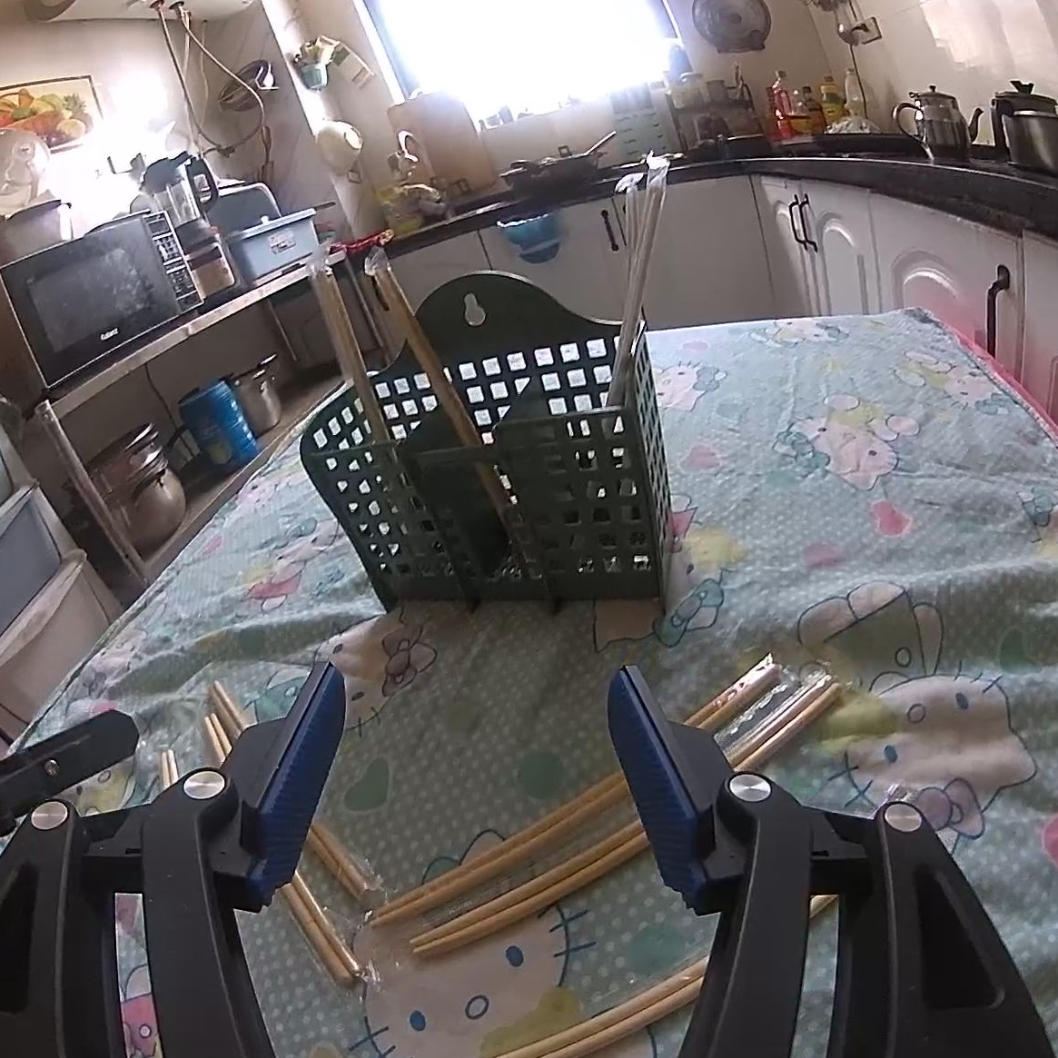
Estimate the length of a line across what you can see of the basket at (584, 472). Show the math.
Real size: about 17.6 cm
Opposite edges: (479, 273), (488, 598)
Apparent size = sqrt((488 - 479)^2 + (598 - 273)^2) = 325 px
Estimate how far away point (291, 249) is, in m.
1.440
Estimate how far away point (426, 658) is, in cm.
28.9
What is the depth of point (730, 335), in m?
0.525
